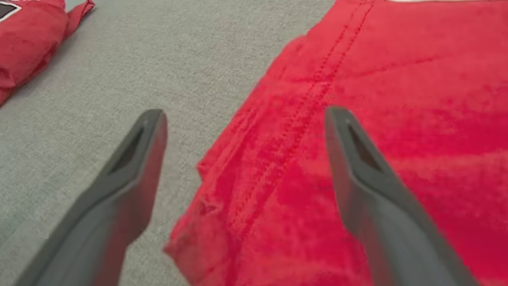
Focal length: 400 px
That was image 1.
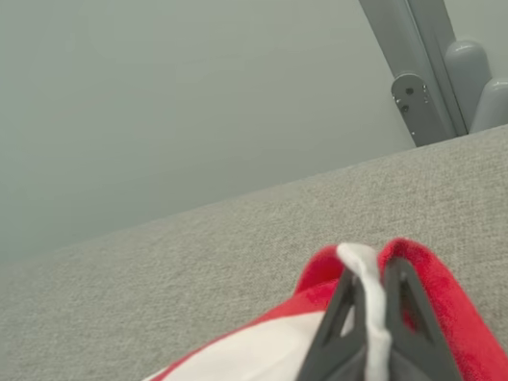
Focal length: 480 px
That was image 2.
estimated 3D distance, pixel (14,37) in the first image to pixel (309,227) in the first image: 0.316 meters
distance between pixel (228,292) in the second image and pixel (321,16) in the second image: 0.317 meters
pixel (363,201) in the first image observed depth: 0.085 meters
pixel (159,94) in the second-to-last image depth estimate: 0.267 meters
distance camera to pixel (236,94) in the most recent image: 0.534 meters
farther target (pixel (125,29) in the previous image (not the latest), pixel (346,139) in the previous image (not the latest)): pixel (125,29) in the previous image (not the latest)
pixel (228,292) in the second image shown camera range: 0.212 meters
